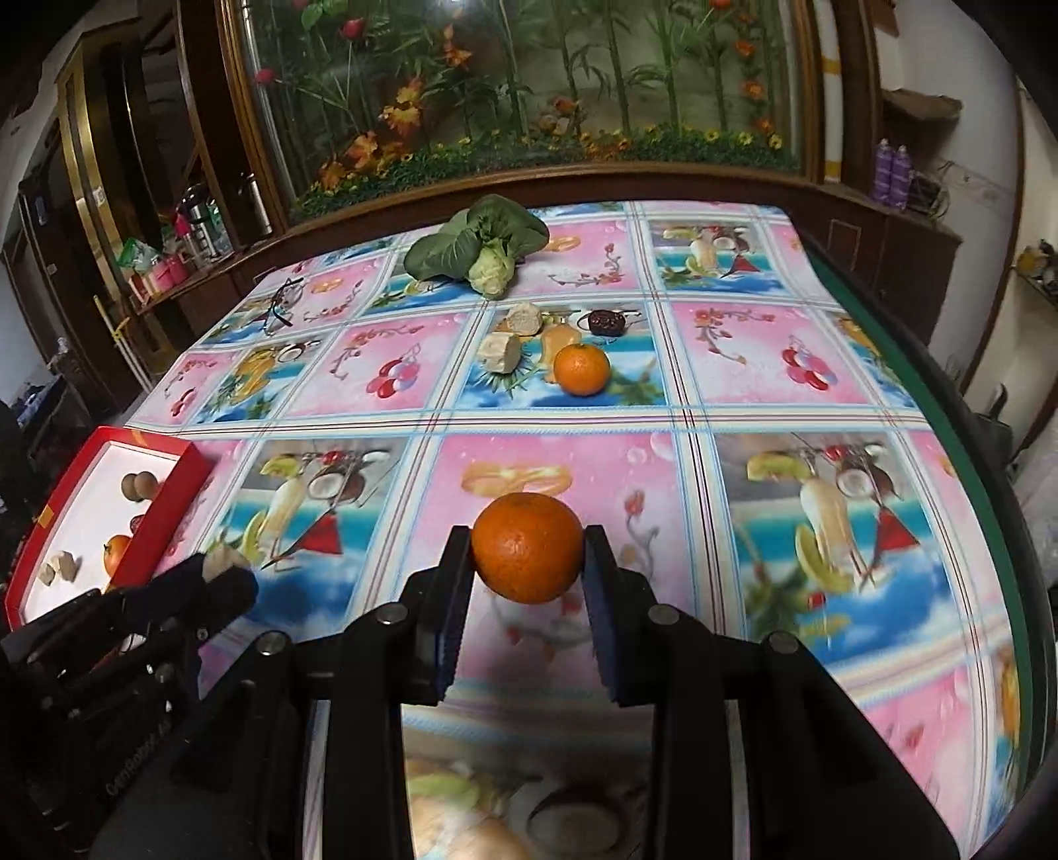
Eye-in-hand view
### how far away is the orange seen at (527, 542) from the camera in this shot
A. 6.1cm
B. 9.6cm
B. 9.6cm

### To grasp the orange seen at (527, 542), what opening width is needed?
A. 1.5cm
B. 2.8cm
B. 2.8cm

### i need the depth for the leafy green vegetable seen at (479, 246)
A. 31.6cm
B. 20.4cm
A. 31.6cm

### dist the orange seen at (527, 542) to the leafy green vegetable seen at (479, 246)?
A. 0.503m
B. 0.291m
B. 0.291m

